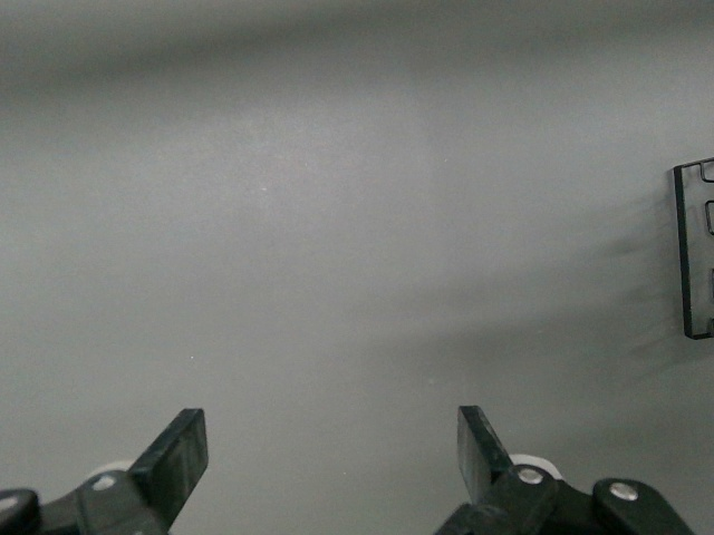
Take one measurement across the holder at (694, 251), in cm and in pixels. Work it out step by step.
Physical size ~ 22.7 cm
Edges: (692, 163), (692, 338)
Size in the image = 338 - 163 = 175 px
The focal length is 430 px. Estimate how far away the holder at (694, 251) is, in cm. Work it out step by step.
Distance = focal length * physical size / size in the image = 430 * 22.7 / 175 = 55.8 cm
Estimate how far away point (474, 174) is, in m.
0.544
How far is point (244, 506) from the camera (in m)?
0.625
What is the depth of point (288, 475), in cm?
61.5
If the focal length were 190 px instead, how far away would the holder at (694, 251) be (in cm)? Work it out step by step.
Distance = focal length * physical size / size in the image = 190 * 22.7 / 175 = 24.6 cm
